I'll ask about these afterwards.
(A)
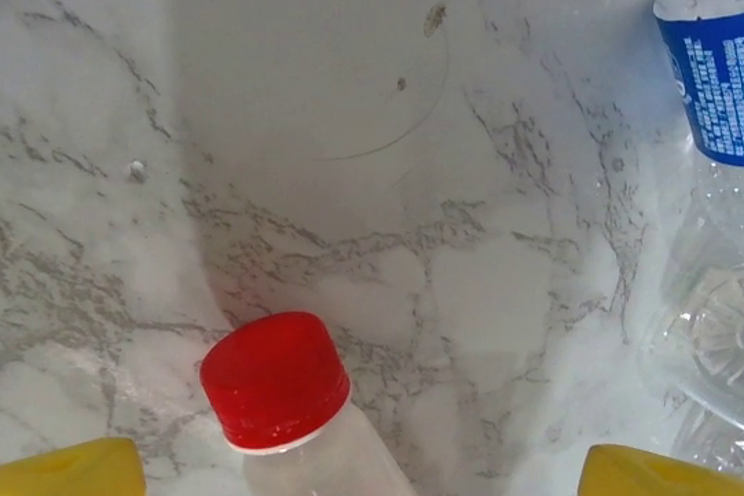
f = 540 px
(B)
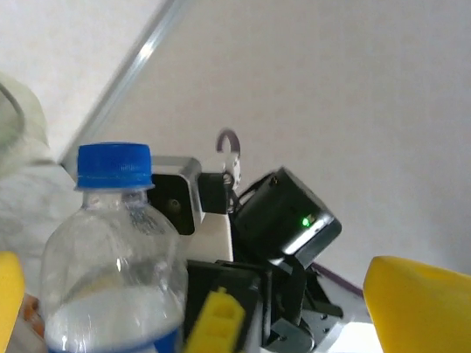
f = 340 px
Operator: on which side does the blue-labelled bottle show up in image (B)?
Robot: Left.
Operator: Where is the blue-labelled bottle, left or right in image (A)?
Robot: Right.
